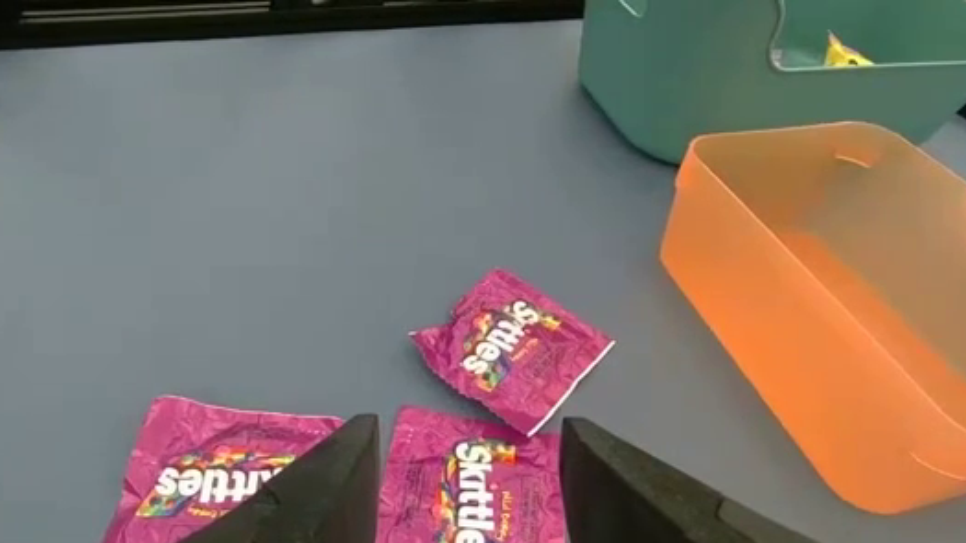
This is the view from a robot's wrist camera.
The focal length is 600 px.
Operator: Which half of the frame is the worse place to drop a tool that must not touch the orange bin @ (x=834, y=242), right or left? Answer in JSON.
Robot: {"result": "right"}
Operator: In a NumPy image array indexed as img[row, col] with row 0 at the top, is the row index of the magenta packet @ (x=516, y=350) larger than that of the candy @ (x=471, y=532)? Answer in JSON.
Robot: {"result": "no"}
